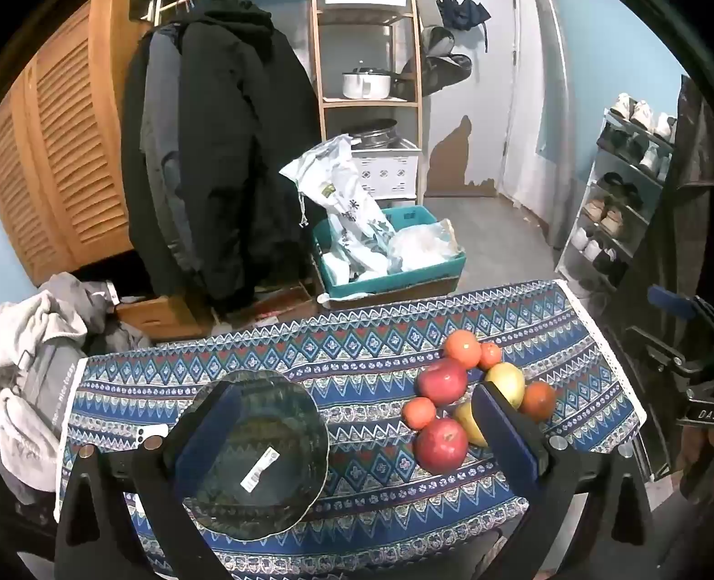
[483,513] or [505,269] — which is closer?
[483,513]

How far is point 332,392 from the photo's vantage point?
15.04 inches

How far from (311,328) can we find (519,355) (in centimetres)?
38.1

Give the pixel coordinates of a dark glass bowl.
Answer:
(266, 496)

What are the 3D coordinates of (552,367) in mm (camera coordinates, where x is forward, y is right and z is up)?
(408, 363, -138)

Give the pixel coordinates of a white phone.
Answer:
(148, 432)

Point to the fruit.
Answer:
(441, 444)

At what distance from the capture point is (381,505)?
0.262 meters

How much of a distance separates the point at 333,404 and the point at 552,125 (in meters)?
1.816

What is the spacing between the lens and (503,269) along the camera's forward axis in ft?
3.921

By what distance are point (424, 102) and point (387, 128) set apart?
0.317 m

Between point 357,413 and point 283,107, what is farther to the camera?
point 283,107

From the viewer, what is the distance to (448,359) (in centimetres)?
37.4

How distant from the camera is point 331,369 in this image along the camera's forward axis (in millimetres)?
408

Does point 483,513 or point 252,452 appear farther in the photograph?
point 252,452

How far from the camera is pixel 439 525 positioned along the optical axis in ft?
0.769

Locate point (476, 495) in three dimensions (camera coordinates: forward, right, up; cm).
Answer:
(26.2, 15.5, -26.2)

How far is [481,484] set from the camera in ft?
0.903

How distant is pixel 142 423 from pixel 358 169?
803 millimetres

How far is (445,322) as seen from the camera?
0.484 m
